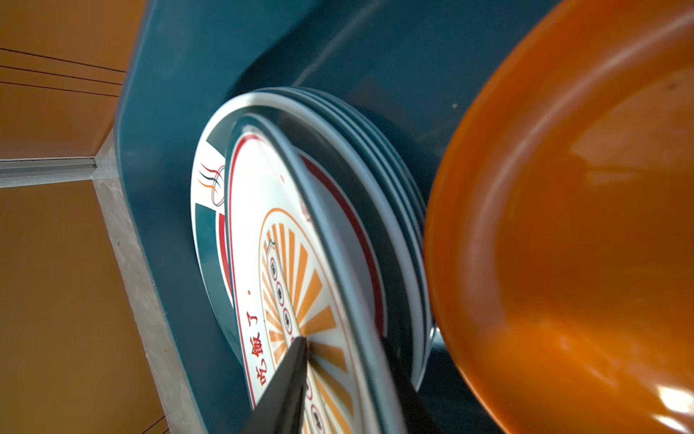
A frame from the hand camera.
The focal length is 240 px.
Measure the sideways offset of the teal-rimmed plate @ (204, 232) from the jaws.
=> Maybe 9.9 cm left.
Is the teal-rimmed plate @ (204, 232) still farther away than 5.9 cm along the line the tool tip is pointing?
=> yes
Estimate depth: the plain orange plate @ (582, 225).
=> Close to 7.4 cm.
How far is the rays @ (316, 323) from my fingertips?
=> Looks like 1.9 cm.
From the wrist cam's point of view, where is the plain orange plate @ (582, 225) relative to the gripper's aim, horizontally and vertically?
=> I'd say 7.5 cm right and 5.0 cm up.
